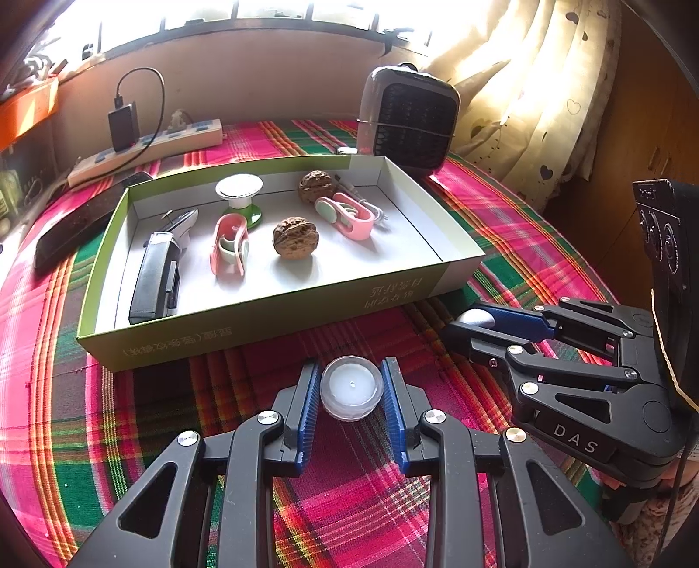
Prompt: How do point [221, 430] and point [212, 105] compare, which is closer to the camera?
Response: Point [221, 430]

Prompt: What depth does the camera see point [179, 368] at? Answer in inches.
Response: Roughly 4.6 inches

Prompt: Camera distance of point [290, 72]? Answer in inches.
Response: Roughly 14.6 inches

